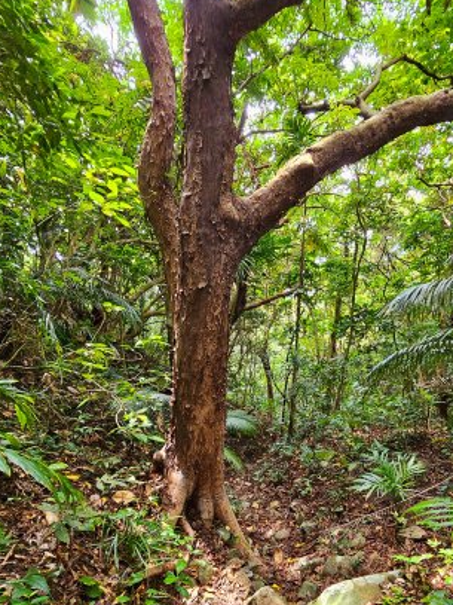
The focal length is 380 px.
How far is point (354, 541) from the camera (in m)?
2.617
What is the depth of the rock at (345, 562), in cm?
237.1
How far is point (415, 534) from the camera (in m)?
2.361
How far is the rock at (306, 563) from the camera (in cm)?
254.2
